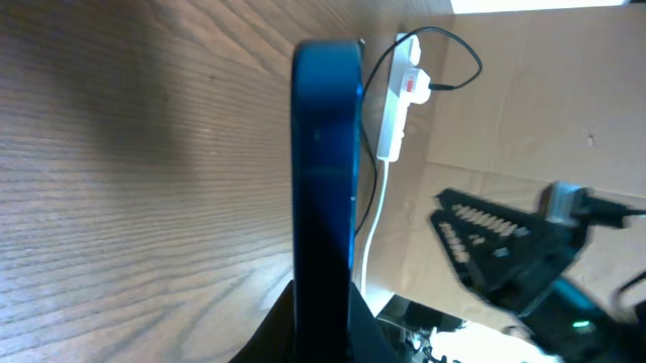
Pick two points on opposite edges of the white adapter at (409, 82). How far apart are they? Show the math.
True size ~ 20.2 cm
Opposite edges: (397, 160), (417, 37)
Size in pixels = sqrt((417 - 397)**2 + (160 - 37)**2) = 125 px
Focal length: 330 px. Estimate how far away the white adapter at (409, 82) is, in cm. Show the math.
Depth = focal length * true size / size in pixels = 330 * 20.2 / 125 = 53.3 cm
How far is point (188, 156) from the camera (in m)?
0.218
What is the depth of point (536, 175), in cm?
80.6
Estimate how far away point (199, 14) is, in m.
0.202
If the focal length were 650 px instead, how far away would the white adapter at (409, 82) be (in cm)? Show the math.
Depth = focal length * true size / size in pixels = 650 * 20.2 / 125 = 105.0 cm
